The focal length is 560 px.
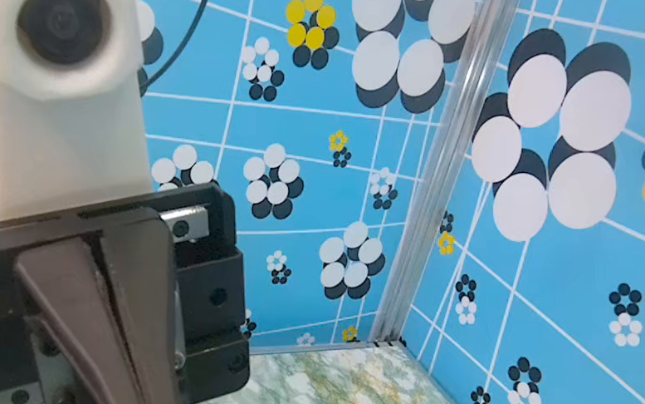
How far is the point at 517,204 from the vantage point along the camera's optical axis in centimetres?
89.5

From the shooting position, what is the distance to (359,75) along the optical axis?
88.4 centimetres

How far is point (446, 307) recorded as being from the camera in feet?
3.26

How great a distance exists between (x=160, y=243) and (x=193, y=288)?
33 millimetres

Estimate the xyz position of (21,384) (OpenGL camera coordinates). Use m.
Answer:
(-0.098, -0.056, -0.164)

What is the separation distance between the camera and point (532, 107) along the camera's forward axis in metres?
0.89

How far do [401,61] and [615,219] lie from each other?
0.35m

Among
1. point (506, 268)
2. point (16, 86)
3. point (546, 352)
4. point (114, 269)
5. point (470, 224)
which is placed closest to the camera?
point (16, 86)

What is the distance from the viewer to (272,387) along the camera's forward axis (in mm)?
828

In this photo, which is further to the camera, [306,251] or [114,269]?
[306,251]

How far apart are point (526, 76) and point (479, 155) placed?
0.12m

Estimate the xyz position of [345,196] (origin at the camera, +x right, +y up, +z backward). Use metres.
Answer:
(0.032, 0.004, -0.949)

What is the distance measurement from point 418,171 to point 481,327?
0.26m

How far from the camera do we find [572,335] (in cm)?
80.6

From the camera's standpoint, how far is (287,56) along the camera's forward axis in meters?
0.82

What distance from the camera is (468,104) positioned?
0.96 meters

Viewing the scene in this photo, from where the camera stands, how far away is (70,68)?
0.446ft

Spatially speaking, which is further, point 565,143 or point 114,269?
point 565,143

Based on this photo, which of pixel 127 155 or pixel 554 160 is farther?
pixel 554 160

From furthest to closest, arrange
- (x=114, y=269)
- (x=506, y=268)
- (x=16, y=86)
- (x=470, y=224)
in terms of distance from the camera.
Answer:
(x=470, y=224), (x=506, y=268), (x=114, y=269), (x=16, y=86)

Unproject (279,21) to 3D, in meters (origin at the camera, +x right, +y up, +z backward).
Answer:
(-0.065, 0.226, -0.794)

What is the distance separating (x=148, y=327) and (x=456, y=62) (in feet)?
2.89

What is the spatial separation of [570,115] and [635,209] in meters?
0.15
